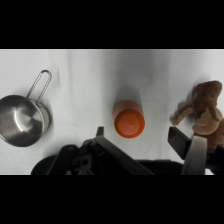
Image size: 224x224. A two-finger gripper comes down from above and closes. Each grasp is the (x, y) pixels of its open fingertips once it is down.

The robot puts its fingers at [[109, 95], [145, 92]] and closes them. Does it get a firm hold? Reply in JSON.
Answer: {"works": false, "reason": "misses"}

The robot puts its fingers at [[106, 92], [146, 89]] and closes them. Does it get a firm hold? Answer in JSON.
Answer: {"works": false, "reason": "misses"}

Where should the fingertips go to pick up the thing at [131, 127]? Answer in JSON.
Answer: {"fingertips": [[110, 124], [146, 112]]}

